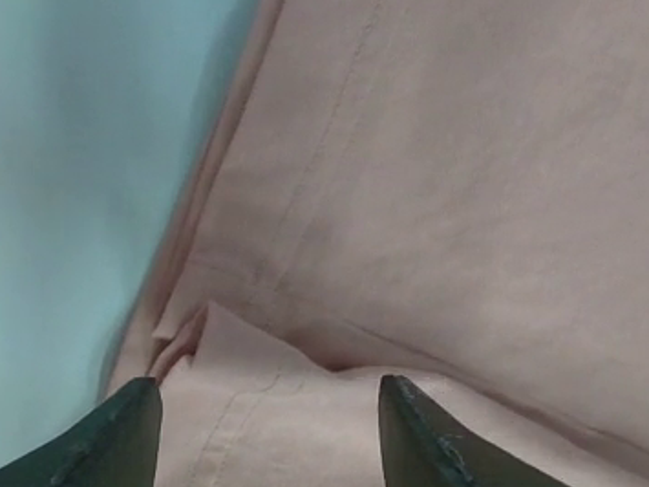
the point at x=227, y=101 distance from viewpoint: 17.4 cm
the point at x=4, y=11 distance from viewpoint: 16.7 cm
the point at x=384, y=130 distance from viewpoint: 17.7 cm
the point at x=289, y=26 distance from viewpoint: 16.9 cm
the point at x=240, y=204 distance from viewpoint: 17.9 cm
